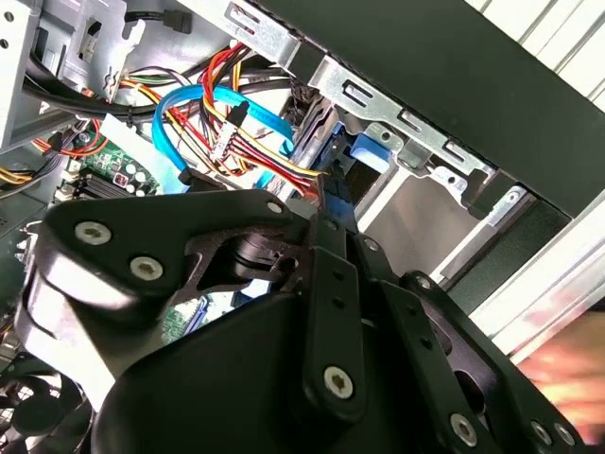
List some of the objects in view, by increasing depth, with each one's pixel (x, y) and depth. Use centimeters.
metal drive bracket: [268, 38], 12.9 cm
blue flat cable: [161, 140], 12.9 cm
metal drive bracket: [335, 82], 13.5 cm
black cable connector: [237, 114], 14.8 cm
blue plastic latch: [365, 149], 15.2 cm
black cable: [36, 70], 18.6 cm
black cable: [248, 89], 22.5 cm
metal drive bracket: [96, 63], 23.4 cm
black cable: [94, 109], 23.5 cm
black cable: [131, 16], 25.9 cm
black cable connector: [56, 141], 26.5 cm
green circuit board: [115, 165], 31.1 cm
black cooling fan: [43, 411], 32.4 cm
green circuit board: [177, 319], 39.1 cm

